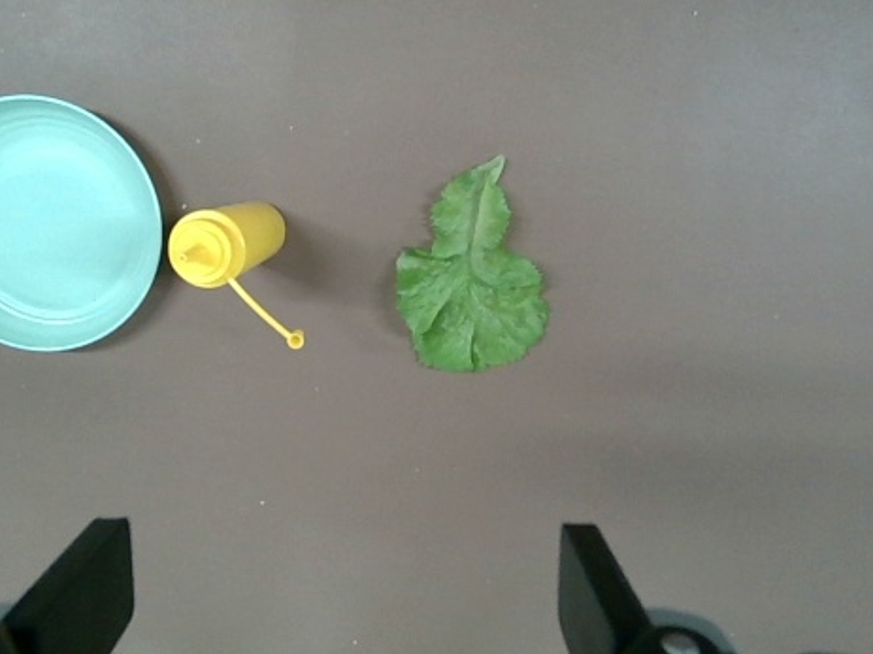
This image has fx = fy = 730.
forward reach from the gripper tips to the green lettuce leaf at (474, 308):
41 cm.
the green lettuce leaf at (474, 308) L/R of the gripper:
Right.
